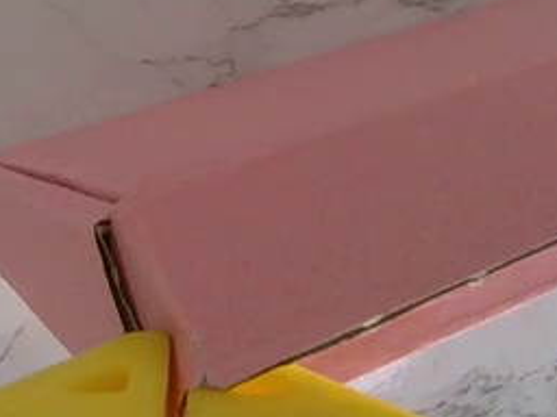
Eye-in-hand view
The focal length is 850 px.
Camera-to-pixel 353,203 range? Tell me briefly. The distance between the lens and pixel 353,203 is 100 mm.
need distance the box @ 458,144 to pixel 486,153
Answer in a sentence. The distance separating the box @ 458,144 and pixel 486,153 is roughly 4 mm.
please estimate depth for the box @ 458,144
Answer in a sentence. The picture puts the box @ 458,144 at a depth of 111 mm.
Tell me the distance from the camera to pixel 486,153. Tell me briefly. The picture puts pixel 486,153 at a depth of 111 mm.
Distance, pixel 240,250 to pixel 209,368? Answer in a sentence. The real-world distance between pixel 240,250 and pixel 209,368 is approximately 15 mm.
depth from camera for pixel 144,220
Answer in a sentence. In this image, the depth of pixel 144,220 is roughly 95 mm.
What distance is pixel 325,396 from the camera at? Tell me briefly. Measured from the camera, pixel 325,396 is 80 mm away.
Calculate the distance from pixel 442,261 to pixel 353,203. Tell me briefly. Pixel 442,261 and pixel 353,203 sit about 12 mm from each other.
